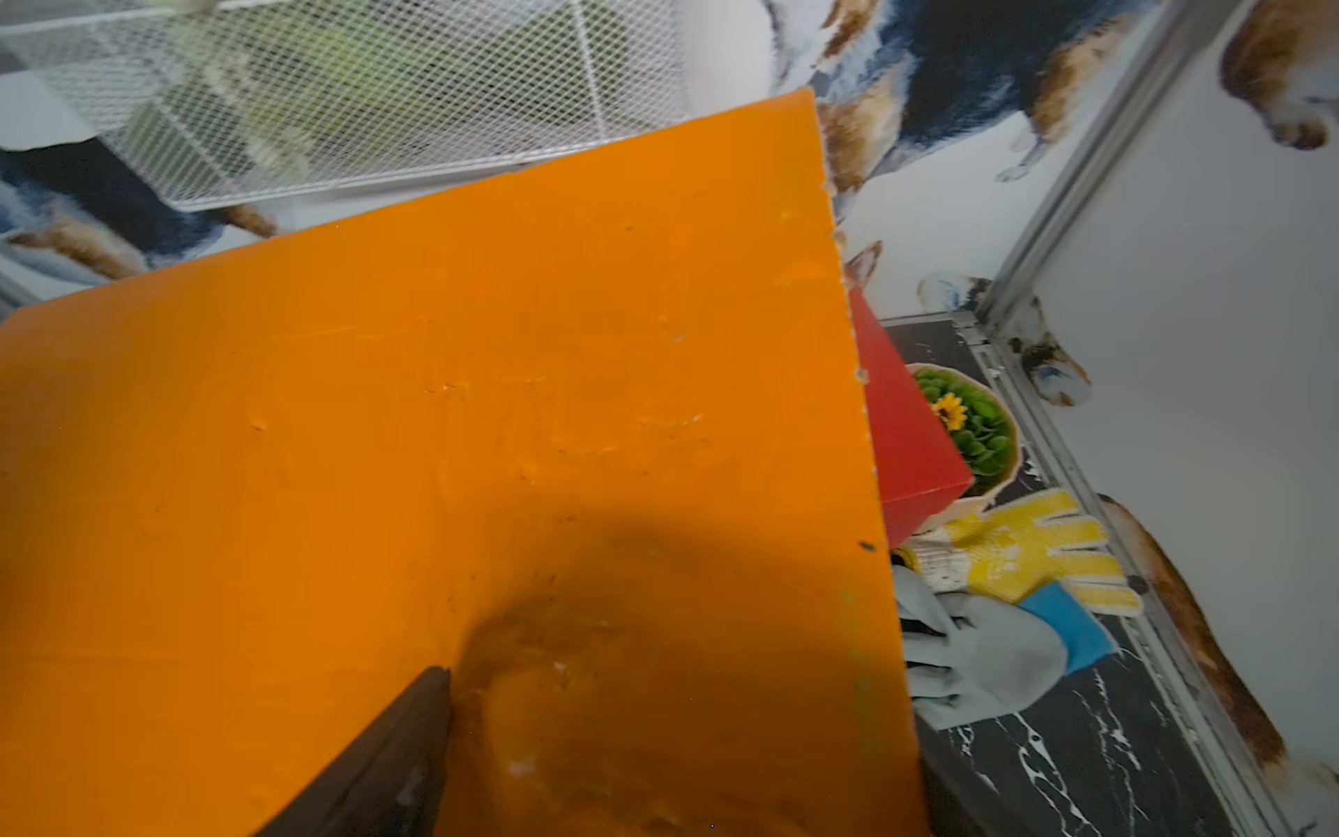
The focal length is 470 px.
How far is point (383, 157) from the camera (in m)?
0.33
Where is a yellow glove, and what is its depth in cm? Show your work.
Position in the image: (1034, 542)
Edges: (1017, 602), (1028, 496)
Span in pixels = √((1028 − 1017)² + (602 − 496)²) = 107 px
Physical span ≈ 10.5 cm
Distance = focal length × physical span ÷ span in pixels = 470 × 10.5 ÷ 107 = 46.1 cm
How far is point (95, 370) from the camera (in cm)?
16.0
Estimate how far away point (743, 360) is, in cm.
9.8
